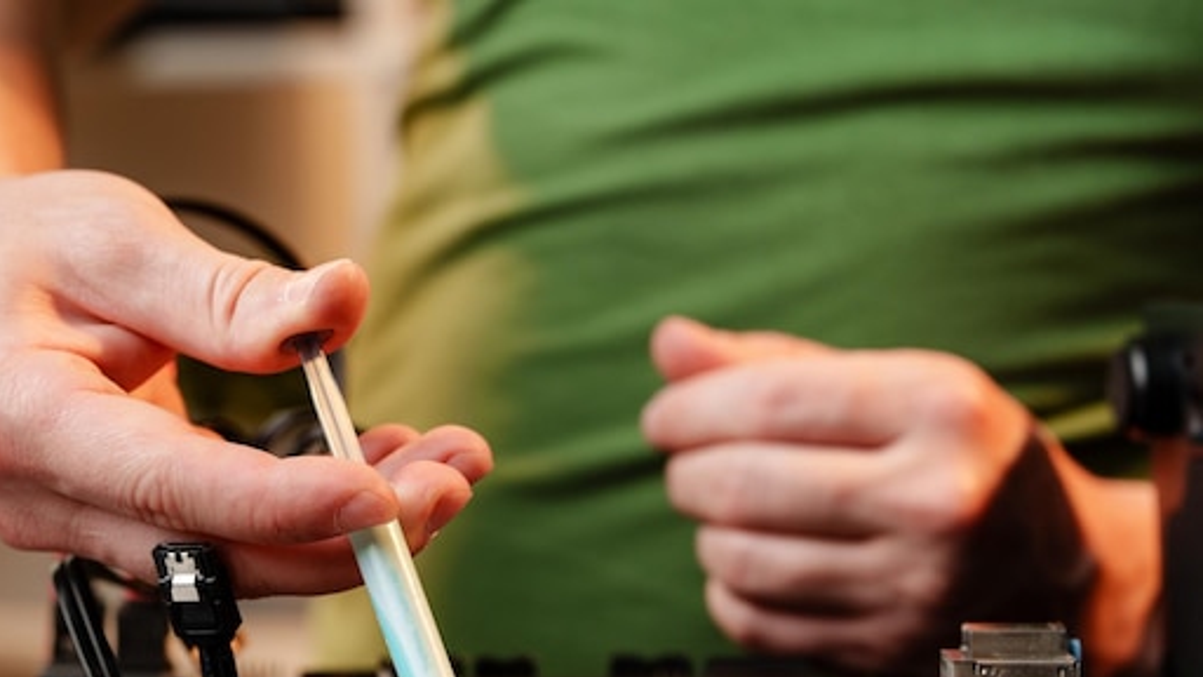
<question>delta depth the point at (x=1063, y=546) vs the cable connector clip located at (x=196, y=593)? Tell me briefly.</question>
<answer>Close to 21.0 centimeters.</answer>
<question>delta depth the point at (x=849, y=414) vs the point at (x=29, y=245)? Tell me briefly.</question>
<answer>Close to 16.0 centimeters.</answer>
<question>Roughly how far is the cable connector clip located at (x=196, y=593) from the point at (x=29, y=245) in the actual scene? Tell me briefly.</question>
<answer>approx 9.3 centimeters</answer>
